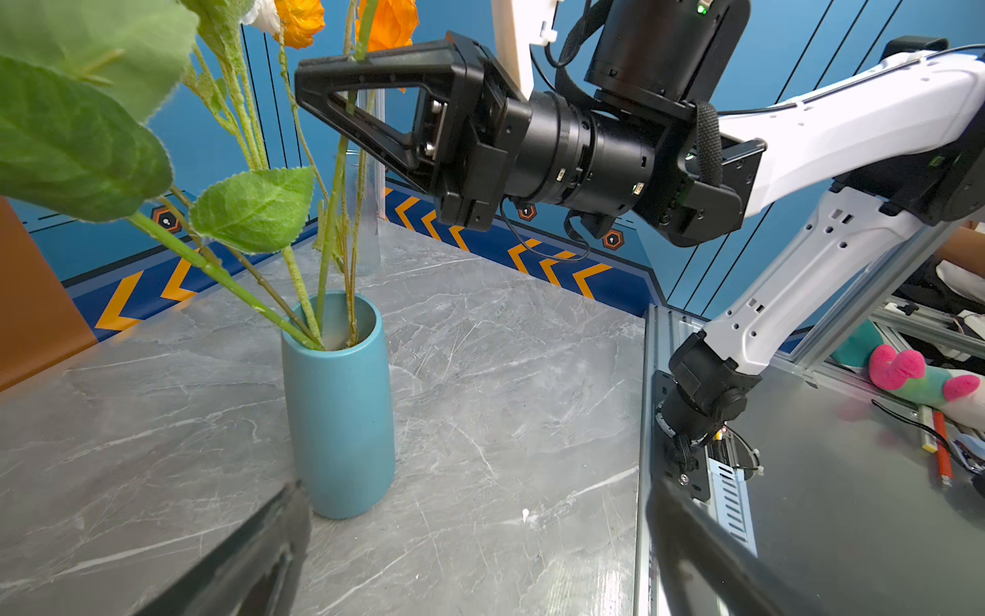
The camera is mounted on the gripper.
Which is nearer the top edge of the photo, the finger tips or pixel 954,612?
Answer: the finger tips
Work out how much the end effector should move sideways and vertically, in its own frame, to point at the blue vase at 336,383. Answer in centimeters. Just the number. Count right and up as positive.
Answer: (-10.2, -7.5)
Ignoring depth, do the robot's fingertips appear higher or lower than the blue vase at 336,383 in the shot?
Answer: lower
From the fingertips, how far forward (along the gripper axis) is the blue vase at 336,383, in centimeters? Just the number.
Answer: 13.9
